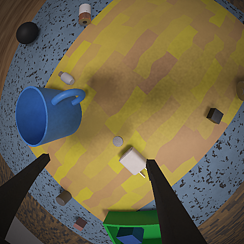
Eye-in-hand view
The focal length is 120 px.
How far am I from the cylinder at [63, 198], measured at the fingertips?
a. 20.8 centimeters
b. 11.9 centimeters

a.

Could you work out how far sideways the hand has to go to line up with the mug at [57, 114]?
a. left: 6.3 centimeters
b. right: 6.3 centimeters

a.

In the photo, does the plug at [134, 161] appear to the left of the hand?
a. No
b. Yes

a.

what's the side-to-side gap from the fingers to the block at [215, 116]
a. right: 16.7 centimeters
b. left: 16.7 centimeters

a.

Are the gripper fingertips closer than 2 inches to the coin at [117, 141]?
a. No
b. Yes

a.

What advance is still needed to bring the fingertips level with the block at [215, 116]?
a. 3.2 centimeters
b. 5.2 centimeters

b.

